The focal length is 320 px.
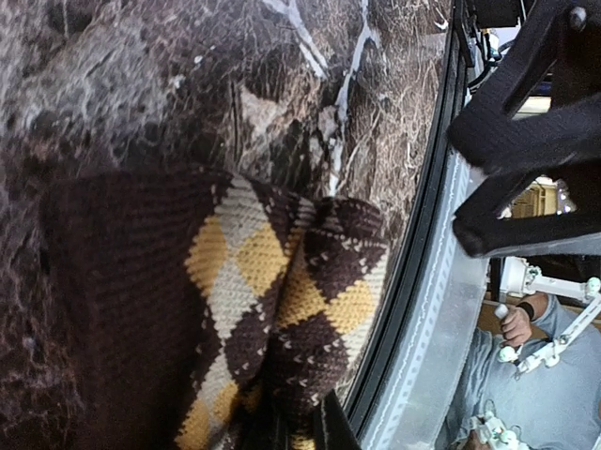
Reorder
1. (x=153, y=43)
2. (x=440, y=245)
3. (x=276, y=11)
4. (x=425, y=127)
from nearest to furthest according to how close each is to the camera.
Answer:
(x=153, y=43) → (x=276, y=11) → (x=425, y=127) → (x=440, y=245)

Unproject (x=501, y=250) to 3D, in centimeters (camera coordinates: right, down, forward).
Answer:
(6.6, 0.8, 8.6)

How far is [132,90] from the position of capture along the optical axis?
0.197 feet

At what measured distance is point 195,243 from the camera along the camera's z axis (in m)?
0.067

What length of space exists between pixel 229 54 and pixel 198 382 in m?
0.084

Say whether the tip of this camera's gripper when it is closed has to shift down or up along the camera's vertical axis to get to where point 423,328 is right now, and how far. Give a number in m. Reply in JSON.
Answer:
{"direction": "down", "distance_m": 0.028}

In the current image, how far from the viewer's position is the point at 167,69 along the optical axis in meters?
0.065

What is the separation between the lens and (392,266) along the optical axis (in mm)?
177

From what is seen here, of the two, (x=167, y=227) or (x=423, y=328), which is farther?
(x=423, y=328)

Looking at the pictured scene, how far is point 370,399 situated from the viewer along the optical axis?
0.591 feet

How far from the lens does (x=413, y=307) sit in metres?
0.212

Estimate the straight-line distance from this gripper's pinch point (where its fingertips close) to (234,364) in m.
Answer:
0.034

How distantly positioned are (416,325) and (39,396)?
22.3 centimetres

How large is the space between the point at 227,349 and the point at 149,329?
0.019m

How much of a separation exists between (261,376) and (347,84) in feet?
0.364

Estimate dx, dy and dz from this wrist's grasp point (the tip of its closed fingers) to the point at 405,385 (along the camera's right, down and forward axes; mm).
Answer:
(88, 75, 134)

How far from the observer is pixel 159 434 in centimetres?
7.2

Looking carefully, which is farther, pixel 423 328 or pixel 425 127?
pixel 423 328

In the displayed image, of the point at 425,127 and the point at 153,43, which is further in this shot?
the point at 425,127

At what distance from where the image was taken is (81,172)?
0.054 metres

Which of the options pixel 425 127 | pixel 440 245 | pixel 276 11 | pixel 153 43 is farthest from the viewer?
pixel 440 245

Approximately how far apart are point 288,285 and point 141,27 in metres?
0.071

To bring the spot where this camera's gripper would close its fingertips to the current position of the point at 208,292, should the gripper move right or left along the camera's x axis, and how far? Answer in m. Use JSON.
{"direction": "left", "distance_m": 0.021}

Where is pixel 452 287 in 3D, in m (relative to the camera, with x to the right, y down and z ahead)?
(0.164, 0.063, 0.299)

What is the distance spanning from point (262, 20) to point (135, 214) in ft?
0.224

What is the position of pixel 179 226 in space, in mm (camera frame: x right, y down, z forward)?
(-24, 0, 66)

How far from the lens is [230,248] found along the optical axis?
2.78 inches
